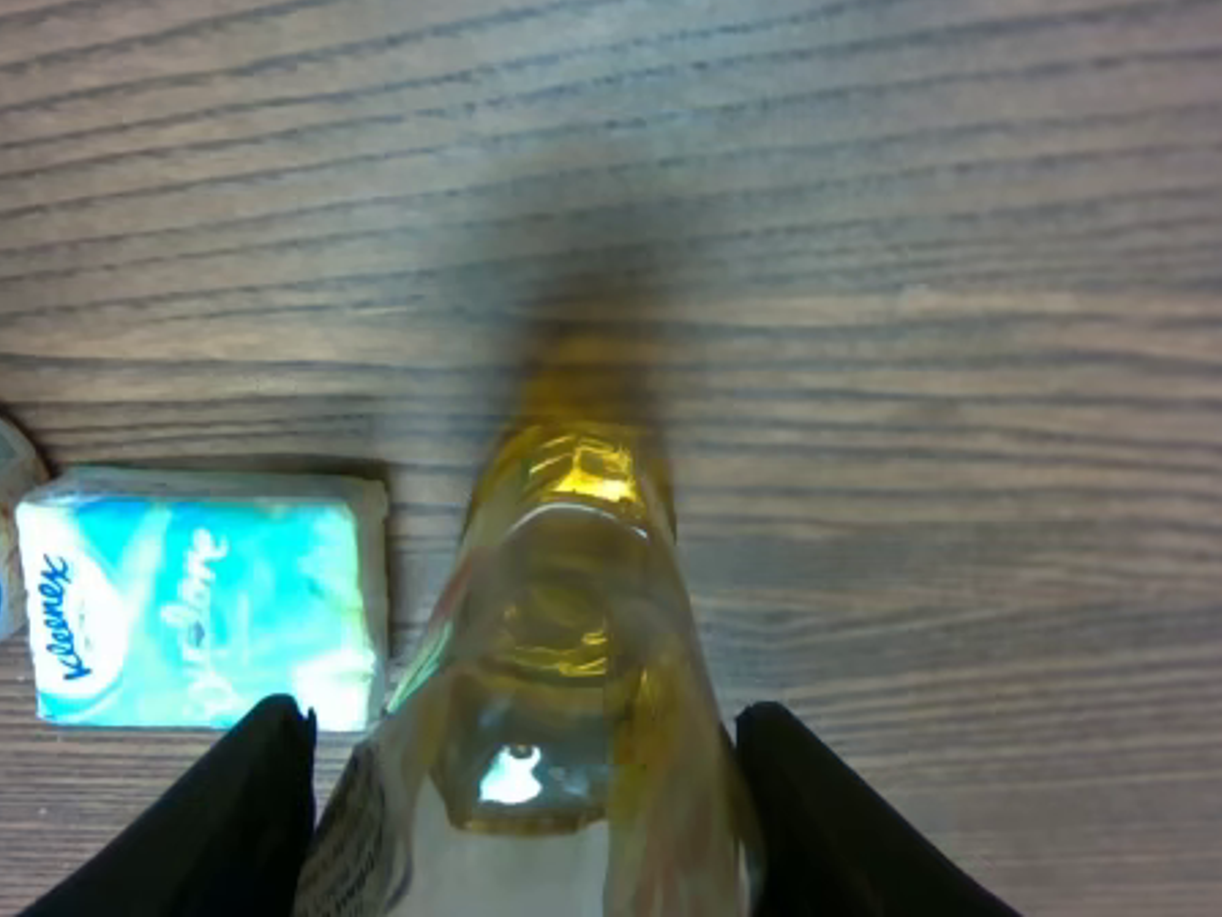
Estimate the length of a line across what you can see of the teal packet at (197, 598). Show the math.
True size ≈ 7.5 cm
Endpoints: (29, 595), (386, 602)
Apparent size = sqrt((386 - 29)^2 + (602 - 595)^2) = 357 px
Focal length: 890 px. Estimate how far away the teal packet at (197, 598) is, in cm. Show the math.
Depth = focal length * true size / apparent size = 890 * 7.5 / 357 = 18.7 cm
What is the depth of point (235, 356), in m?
0.199
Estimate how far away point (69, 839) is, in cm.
22.8
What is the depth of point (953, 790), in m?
0.212
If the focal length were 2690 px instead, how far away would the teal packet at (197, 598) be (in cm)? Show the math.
Depth = focal length * true size / apparent size = 2690 * 7.5 / 357 = 56.5 cm
